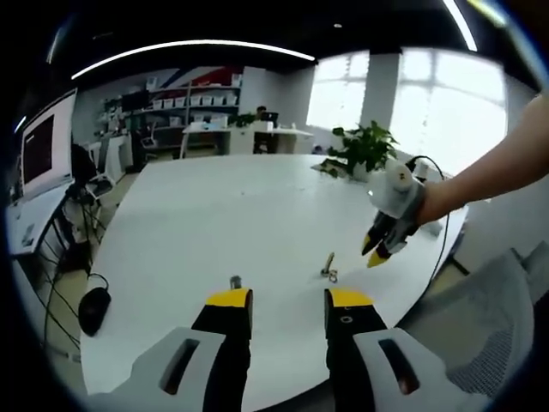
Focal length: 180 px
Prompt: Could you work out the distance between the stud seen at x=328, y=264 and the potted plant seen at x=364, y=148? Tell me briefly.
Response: Looks like 30.1 inches.

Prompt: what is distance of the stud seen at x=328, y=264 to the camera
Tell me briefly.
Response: It's 13.5 inches away.

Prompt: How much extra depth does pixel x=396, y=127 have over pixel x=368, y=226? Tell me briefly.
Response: 62.3 inches, approximately.

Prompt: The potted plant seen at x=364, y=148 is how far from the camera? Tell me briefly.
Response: Roughly 34.3 inches.

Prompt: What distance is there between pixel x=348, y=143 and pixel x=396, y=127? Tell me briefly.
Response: The distance is about 77.2 inches.

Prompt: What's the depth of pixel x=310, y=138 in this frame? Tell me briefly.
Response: It's roughly 130.7 inches from the lens.

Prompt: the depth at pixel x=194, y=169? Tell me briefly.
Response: The camera is 32.4 inches from pixel x=194, y=169.

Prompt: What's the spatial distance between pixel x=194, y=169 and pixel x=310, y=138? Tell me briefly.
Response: The distance is about 114.6 inches.

